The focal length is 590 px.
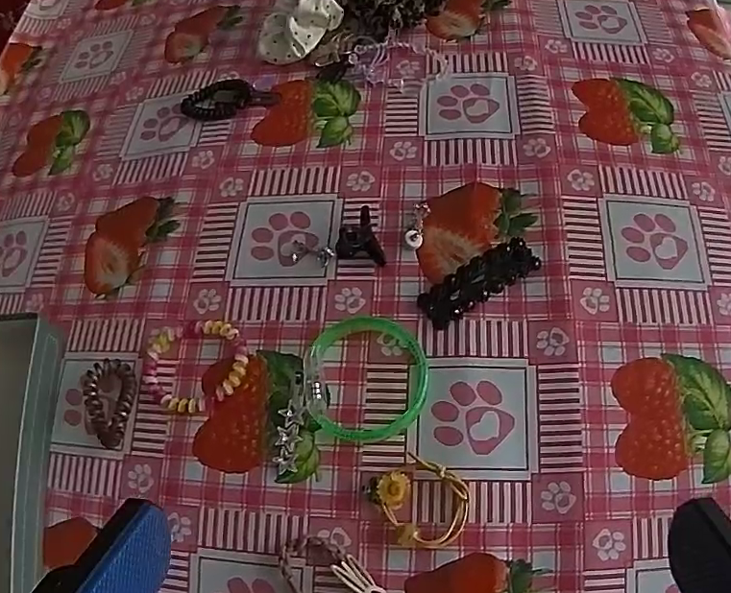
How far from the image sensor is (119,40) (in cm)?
56.0

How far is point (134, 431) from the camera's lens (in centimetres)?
36.3

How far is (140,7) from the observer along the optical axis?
0.583m

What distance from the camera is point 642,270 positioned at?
0.362 m

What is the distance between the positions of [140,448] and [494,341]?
23.7 centimetres

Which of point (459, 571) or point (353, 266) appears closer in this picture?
point (459, 571)

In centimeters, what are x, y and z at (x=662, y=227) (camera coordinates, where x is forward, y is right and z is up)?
(37.4, 20.5, 5.1)

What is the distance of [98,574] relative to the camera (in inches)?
3.32

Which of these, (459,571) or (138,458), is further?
(138,458)

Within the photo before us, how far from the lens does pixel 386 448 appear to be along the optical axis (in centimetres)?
33.7

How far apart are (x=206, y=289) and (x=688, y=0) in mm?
532

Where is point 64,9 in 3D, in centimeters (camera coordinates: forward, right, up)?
(61.1, -38.2, 36.3)

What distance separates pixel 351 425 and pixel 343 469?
27mm

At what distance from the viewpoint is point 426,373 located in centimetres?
34.8

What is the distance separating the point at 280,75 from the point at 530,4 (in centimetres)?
24.1

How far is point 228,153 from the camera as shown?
0.453m

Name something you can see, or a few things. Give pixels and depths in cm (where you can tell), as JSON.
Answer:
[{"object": "tray", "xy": [35, 413], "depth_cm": 35.3}, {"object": "braided bracelet", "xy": [328, 590]}]

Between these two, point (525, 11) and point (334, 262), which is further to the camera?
point (525, 11)
